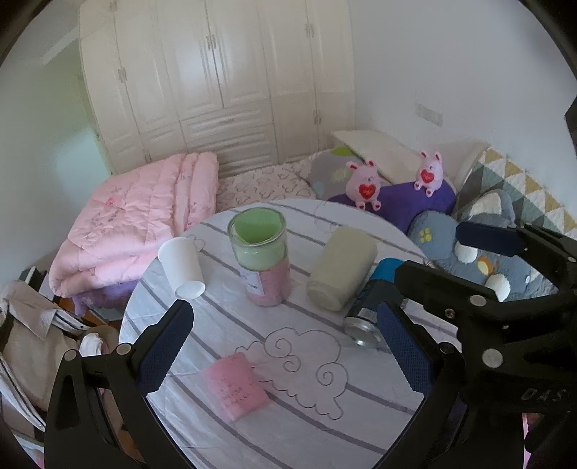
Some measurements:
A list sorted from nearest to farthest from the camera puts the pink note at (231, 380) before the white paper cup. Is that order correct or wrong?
correct
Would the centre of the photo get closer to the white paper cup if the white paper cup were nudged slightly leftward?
no
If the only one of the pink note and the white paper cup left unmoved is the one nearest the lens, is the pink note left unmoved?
yes
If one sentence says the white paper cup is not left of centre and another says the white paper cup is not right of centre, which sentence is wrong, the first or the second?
the first
